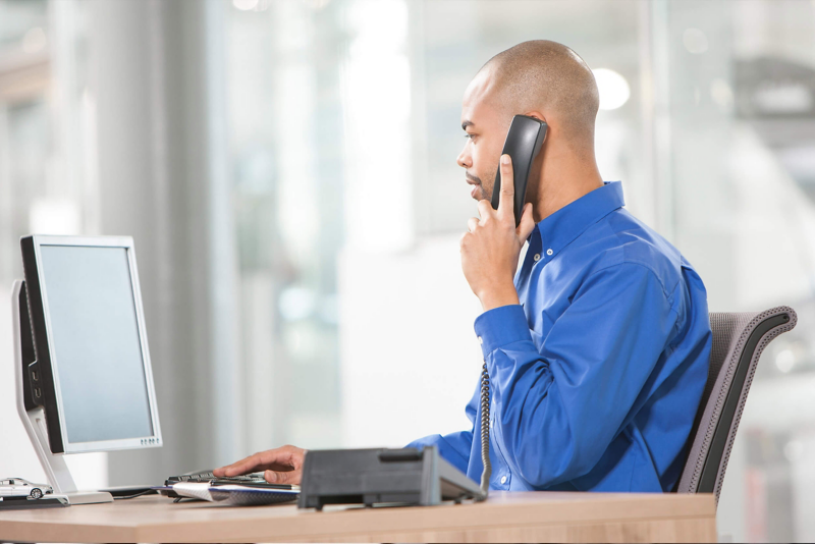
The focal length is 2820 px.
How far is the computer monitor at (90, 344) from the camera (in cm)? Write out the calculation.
Edge pixels: (82, 237), (100, 451)
True size ≈ 29.9 cm
Apparent size = √((100 - 82)² + (451 - 237)²) = 215 px
Distance = focal length × true size / apparent size = 2820 × 29.9 / 215 = 392.2 cm
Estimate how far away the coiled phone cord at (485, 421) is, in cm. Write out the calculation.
Edge pixels: (485, 361), (484, 498)
True size ≈ 18.4 cm
Apparent size = √((485 - 484)² + (498 - 361)²) = 137 px
Distance = focal length × true size / apparent size = 2820 × 18.4 / 137 = 378.7 cm
